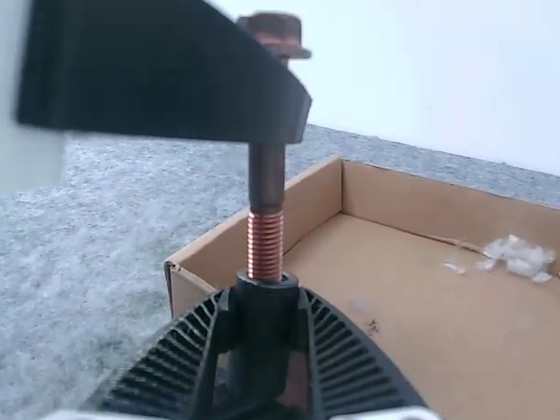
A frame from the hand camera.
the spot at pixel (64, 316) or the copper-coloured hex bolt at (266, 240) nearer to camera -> the copper-coloured hex bolt at (266, 240)
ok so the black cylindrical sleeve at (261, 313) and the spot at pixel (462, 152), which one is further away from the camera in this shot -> the spot at pixel (462, 152)
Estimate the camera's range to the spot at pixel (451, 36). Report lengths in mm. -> 402 millimetres
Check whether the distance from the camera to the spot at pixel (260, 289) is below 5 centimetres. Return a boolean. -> false
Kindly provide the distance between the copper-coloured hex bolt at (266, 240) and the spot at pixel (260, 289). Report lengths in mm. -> 13 millimetres
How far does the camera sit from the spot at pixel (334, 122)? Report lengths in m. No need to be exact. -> 0.51 metres
